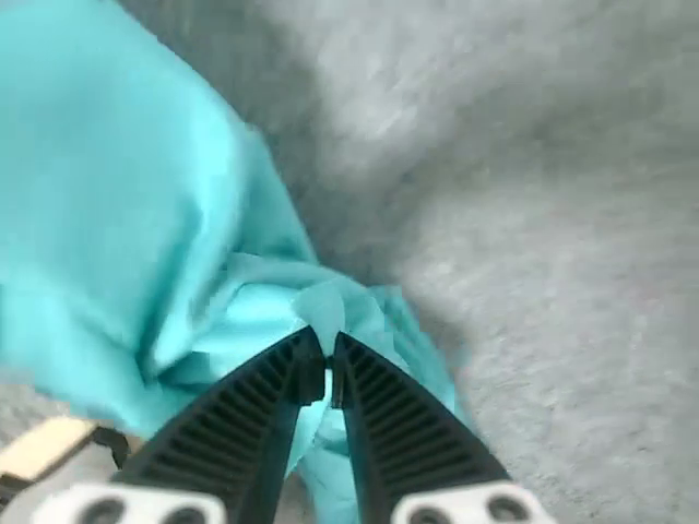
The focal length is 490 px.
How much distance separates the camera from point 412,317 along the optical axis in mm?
199

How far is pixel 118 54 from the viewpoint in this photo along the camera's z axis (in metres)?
0.143

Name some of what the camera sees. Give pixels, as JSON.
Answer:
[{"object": "teal shirt", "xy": [132, 217]}]

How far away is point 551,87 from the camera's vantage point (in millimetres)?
164

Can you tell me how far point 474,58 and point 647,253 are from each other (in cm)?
9.8

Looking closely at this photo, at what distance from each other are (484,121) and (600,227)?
0.060 metres

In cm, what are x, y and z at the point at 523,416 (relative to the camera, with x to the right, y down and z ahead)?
(7.3, 6.8, 21.9)

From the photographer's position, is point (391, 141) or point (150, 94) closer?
point (150, 94)

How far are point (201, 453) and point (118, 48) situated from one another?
0.118 metres

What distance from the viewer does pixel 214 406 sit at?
0.320 feet

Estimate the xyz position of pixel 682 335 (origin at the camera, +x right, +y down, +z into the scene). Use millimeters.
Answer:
(130, 29, 199)

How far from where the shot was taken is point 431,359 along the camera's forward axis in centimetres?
20.6

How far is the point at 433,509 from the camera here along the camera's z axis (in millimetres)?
75

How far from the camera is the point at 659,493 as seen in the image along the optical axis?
0.756ft

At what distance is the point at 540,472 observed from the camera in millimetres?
231

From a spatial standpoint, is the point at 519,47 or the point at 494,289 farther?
the point at 494,289

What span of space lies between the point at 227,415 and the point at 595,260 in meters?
0.151

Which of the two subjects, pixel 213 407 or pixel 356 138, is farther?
pixel 356 138
